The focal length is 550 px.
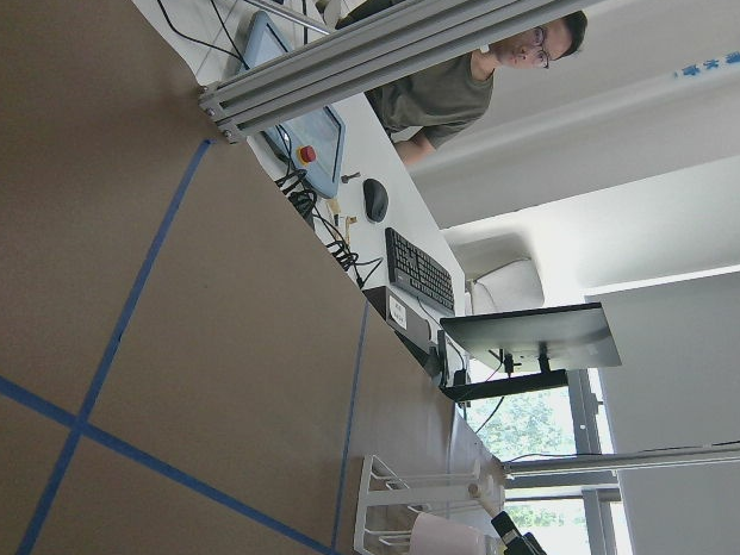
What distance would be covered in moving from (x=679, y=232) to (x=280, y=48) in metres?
2.131

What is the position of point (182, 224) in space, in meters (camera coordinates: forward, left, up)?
(0.574, 0.194, 0.055)

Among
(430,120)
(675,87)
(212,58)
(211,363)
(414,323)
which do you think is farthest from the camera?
(675,87)

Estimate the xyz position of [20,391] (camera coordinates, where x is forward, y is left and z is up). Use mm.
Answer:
(389, 247, -80)

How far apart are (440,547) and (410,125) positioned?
1.471 metres

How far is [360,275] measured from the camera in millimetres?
1179

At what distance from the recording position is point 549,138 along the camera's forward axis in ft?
8.157

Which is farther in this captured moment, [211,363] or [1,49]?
[211,363]

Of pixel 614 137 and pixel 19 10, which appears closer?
pixel 19 10

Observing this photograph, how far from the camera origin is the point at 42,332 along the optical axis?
0.413 meters

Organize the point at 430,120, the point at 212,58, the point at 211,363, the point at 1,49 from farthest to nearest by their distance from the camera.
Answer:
1. the point at 430,120
2. the point at 212,58
3. the point at 211,363
4. the point at 1,49

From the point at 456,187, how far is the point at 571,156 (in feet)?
1.721

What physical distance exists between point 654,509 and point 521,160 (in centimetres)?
158.2

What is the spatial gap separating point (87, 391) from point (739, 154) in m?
2.372

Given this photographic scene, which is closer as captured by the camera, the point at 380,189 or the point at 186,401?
the point at 186,401

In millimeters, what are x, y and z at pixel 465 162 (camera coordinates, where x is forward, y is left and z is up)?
(2649, -455, 549)

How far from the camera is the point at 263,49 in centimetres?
95.0

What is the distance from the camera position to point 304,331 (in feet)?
2.432

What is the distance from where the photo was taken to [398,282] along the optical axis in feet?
4.341

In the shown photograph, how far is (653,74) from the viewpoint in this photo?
2.389 m

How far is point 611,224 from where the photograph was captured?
244.7cm

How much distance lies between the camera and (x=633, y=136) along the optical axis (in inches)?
91.20

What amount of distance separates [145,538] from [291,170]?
26.58 inches
